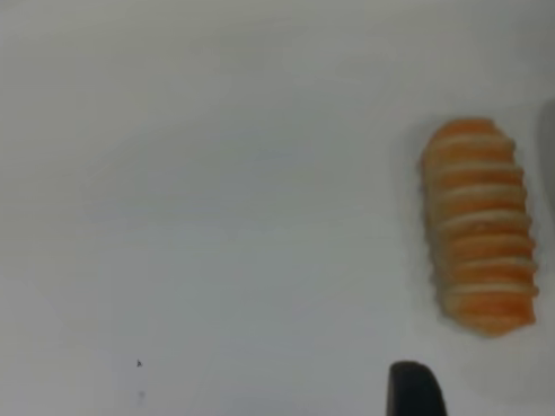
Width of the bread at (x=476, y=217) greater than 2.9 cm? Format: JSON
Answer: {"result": true}
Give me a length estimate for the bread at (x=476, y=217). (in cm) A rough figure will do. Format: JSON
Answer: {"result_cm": 15}
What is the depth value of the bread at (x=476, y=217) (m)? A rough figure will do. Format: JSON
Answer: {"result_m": 0.44}
